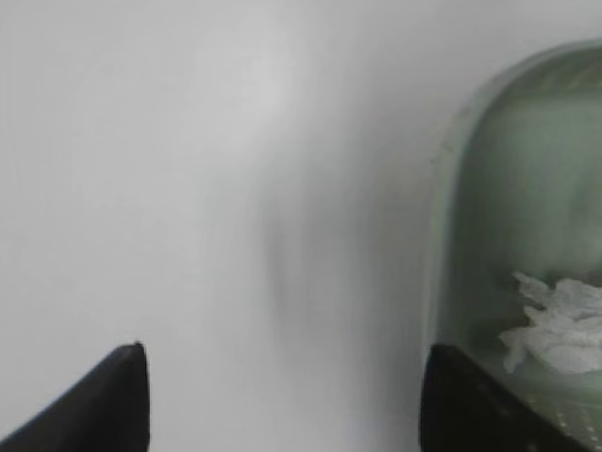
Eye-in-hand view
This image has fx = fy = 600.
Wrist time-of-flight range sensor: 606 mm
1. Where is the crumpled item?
In the green container.
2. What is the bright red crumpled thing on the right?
The crumpled thing on the right is white, not red, and looks like a piece of tissue or paper.
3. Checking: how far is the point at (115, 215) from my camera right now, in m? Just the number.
0.256
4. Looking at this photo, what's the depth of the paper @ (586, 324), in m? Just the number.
0.253
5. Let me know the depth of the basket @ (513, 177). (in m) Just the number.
0.241
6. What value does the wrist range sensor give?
606 mm
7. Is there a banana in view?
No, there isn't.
